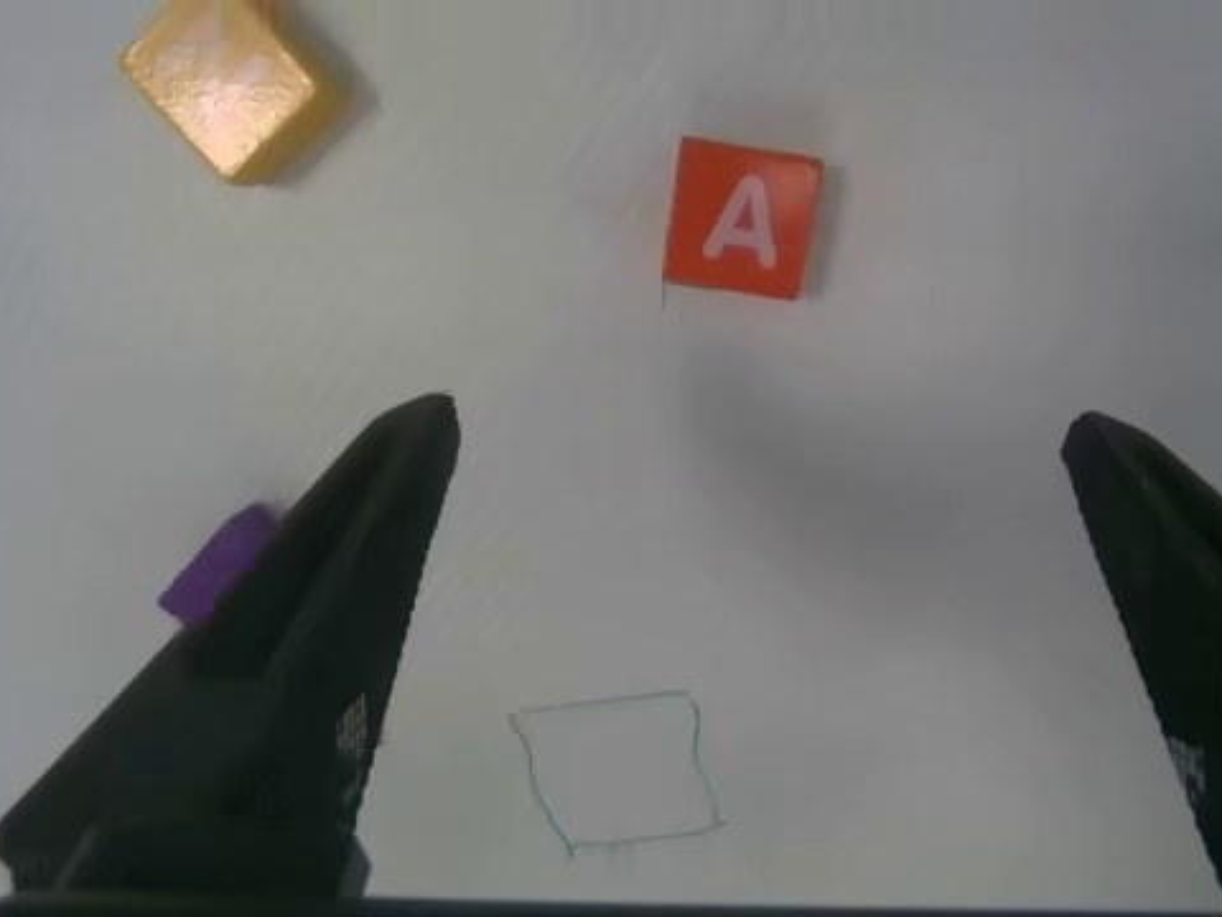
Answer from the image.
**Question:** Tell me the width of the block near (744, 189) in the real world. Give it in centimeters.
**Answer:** about 3.0 centimeters

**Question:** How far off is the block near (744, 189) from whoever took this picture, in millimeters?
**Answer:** about 171 millimeters

